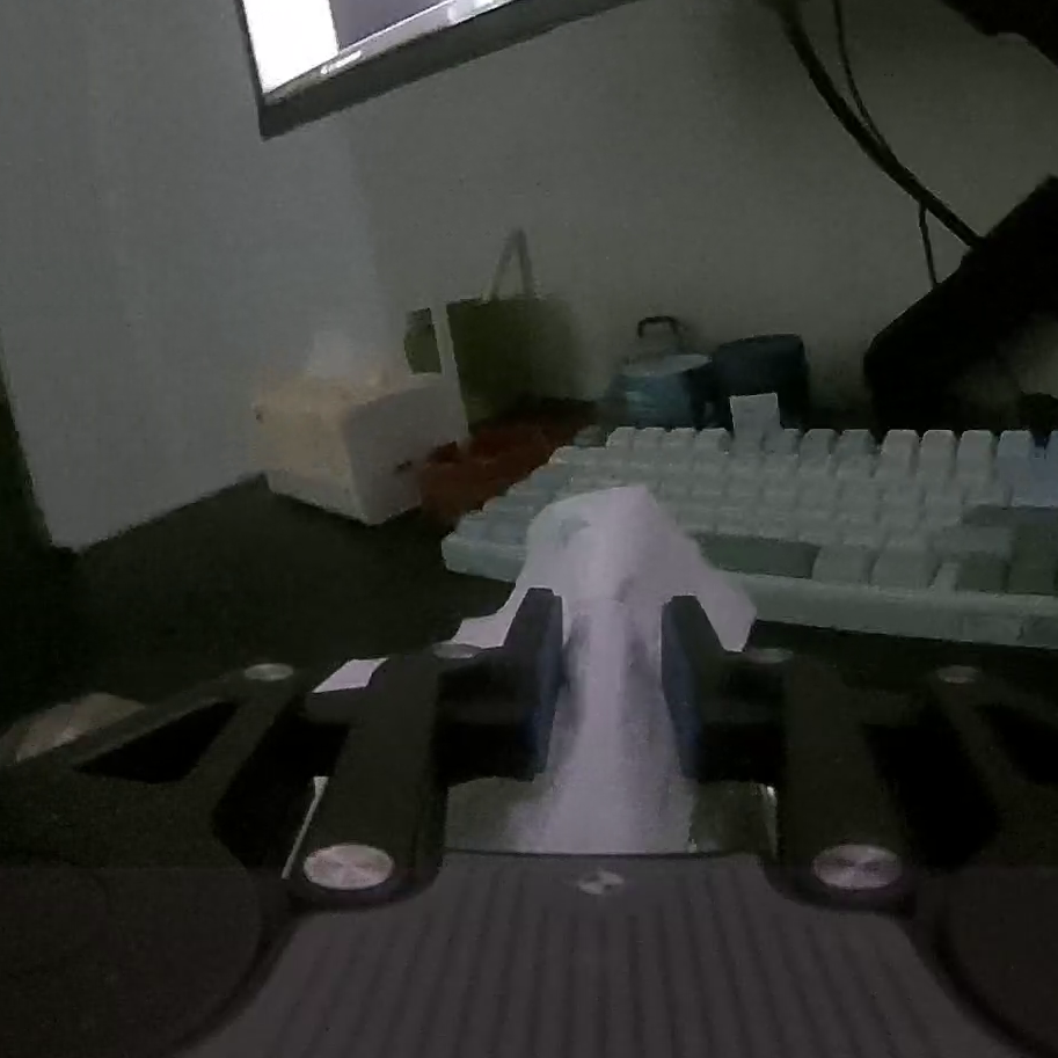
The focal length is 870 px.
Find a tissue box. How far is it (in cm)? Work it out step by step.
Pixel: (341, 446)
Opposite edges: (359, 382), (361, 520)
Span in the image = sqrt((361 - 359)^2 + (520 - 382)^2) = 138 px
True span: about 8.5 cm
Distance from the camera = focal length * true span / span in the image = 870 * 8.5 / 138 = 53.6 cm
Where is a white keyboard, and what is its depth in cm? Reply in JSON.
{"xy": [978, 535], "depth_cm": 30.3}
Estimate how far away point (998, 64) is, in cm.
46.5
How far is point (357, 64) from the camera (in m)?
0.430
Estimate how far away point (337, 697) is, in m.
0.087
